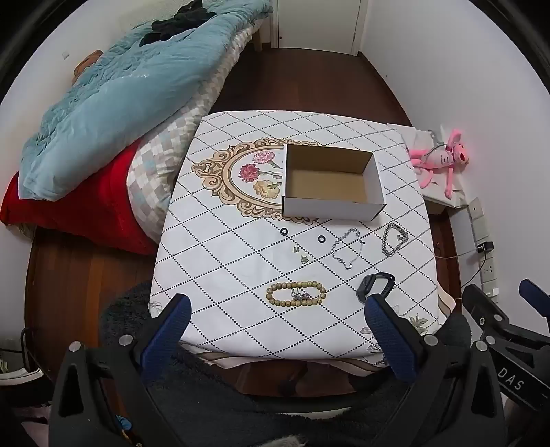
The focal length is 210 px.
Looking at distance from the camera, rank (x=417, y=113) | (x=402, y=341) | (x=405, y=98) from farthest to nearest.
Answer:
(x=405, y=98), (x=417, y=113), (x=402, y=341)

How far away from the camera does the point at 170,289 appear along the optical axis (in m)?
0.341

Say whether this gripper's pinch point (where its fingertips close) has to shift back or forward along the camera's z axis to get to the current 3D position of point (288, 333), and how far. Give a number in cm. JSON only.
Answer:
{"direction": "forward", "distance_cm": 18.6}

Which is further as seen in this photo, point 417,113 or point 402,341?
point 417,113

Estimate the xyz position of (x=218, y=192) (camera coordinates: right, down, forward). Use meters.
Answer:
(-0.118, -0.085, 0.413)

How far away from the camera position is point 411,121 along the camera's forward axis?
3.330ft

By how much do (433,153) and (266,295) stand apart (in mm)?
928

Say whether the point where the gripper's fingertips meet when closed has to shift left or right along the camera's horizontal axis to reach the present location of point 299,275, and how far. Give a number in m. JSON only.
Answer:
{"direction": "right", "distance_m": 0.039}

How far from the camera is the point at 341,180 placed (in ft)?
1.372

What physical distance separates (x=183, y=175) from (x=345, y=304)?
423 mm

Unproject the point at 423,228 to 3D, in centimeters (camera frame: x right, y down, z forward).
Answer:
(31.9, -1.2, 37.9)

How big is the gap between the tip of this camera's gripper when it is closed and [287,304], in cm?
21.7

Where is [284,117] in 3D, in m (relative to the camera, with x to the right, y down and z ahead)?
(0.021, -0.307, 0.496)

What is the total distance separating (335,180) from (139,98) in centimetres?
51.5

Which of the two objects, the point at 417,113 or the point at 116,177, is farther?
the point at 417,113

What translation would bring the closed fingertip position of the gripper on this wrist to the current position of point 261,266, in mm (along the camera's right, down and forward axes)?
(-26, 22, 227)

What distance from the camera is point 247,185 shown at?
41.7 centimetres

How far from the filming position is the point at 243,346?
1.011ft

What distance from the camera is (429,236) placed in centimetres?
37.1

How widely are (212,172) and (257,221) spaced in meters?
0.158

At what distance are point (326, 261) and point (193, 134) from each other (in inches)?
19.19

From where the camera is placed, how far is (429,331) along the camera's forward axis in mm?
302

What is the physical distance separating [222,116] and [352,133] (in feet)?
1.156

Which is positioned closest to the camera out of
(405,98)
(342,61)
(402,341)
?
(402,341)

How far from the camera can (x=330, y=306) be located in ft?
1.089

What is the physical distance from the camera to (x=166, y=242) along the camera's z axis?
0.373 meters

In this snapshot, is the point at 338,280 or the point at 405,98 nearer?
the point at 338,280
